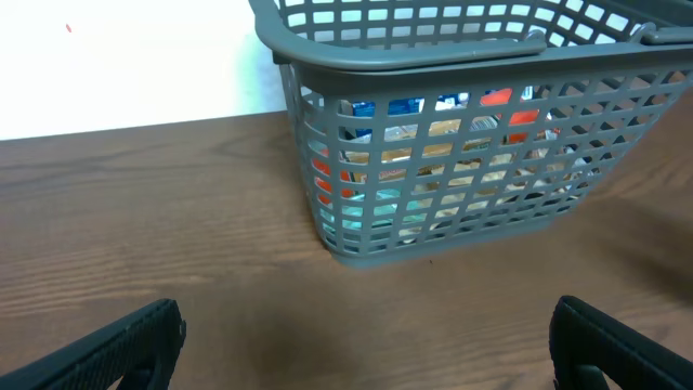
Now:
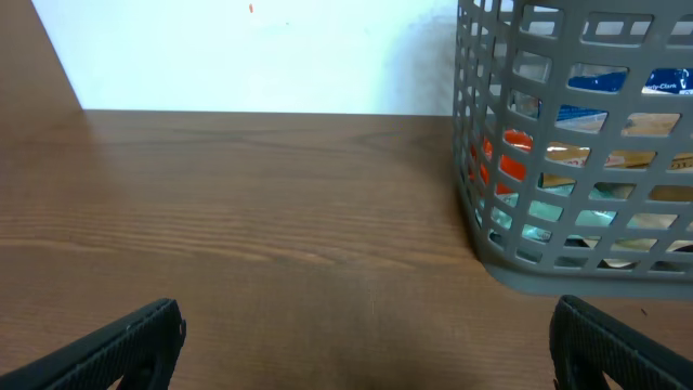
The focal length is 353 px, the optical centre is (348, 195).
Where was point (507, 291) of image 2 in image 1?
[347, 271]
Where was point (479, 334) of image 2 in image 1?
[328, 309]
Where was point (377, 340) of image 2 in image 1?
[257, 335]
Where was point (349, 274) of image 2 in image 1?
[228, 287]
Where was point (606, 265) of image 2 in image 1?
[400, 243]
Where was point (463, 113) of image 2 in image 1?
[296, 140]
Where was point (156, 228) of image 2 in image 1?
[30, 289]
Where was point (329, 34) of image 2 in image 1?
[166, 49]
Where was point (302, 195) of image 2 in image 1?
[174, 221]
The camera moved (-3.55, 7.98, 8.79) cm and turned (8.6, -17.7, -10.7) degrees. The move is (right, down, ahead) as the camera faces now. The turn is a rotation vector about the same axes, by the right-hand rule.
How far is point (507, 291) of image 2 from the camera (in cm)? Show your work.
Match in image 1: (347, 271)
Lens distortion: small
Without the rotation = (347, 271) rotated by (-8.6, 17.7, 10.7) degrees = (441, 343)
Disparity in x = 441 - 507 = -66 px
Pixels from centre = 441 - 348 = 93 px
Depth = (focal length * move right - pixels from centre * move ahead) / disparity = (353 * (-3.55) - 93 * 8.79) / (-66) = (-1253.15 - 817.47) / (-66) = -2070.62 / (-66) = 31.4 cm
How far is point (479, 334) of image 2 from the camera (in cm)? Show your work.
Match in image 1: (328, 309)
Lens distortion: small
Without the rotation = (328, 309) rotated by (-8.6, 17.7, 10.7) degrees = (412, 379)
Disparity in x = 412 - 479 = -67 px
Pixels from centre = 412 - 348 = 64 px
Depth = (focal length * move right - pixels from centre * move ahead) / disparity = (353 * (-3.55) - 64 * 8.79) / (-67) = (-1253.15 - 562.56) / (-67) = -1815.71 / (-67) = 27.1 cm
